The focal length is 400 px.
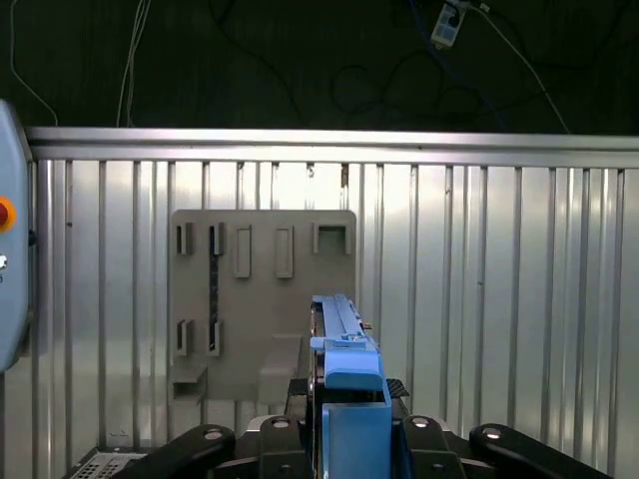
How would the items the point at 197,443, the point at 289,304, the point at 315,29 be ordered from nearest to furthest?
1. the point at 197,443
2. the point at 289,304
3. the point at 315,29

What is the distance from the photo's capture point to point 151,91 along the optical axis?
1.28 meters

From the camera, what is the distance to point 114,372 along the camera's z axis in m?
0.46

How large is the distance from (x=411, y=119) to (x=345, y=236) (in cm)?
98.8

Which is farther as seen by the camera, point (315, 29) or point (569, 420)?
point (315, 29)

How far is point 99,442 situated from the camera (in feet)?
1.51

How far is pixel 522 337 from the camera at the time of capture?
45.6cm

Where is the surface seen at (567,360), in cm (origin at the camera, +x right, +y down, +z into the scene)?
(29.1, 13.5, 45.7)

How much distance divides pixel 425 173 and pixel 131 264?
0.35 metres

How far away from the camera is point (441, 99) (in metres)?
1.27

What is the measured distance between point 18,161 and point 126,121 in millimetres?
980

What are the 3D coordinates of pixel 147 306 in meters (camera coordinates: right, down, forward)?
(-0.197, 0.071, 0.455)

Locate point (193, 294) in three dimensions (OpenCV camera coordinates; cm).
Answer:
(-14.1, 5.6, 44.8)

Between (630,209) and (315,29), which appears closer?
(630,209)

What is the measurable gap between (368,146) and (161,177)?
0.791 feet

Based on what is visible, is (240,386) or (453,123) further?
(453,123)

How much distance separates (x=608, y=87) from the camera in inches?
50.08

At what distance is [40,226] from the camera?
1.485 feet

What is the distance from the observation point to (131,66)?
1282 mm

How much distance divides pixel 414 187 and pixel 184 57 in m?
1.13

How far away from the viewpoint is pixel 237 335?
0.45m

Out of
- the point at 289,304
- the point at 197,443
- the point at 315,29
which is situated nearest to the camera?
the point at 197,443

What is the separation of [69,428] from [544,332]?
0.57m
